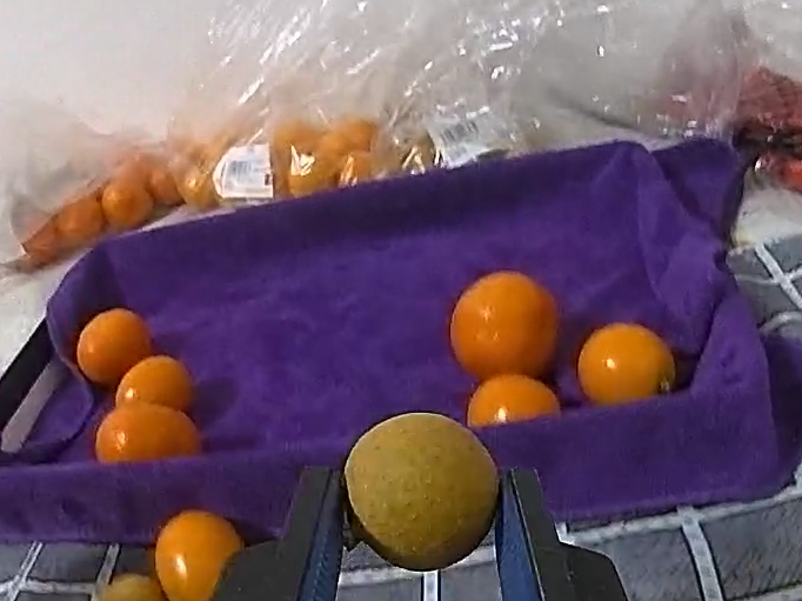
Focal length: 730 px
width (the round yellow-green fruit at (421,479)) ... 0.9 inches.
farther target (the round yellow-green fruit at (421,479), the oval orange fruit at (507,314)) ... The oval orange fruit.
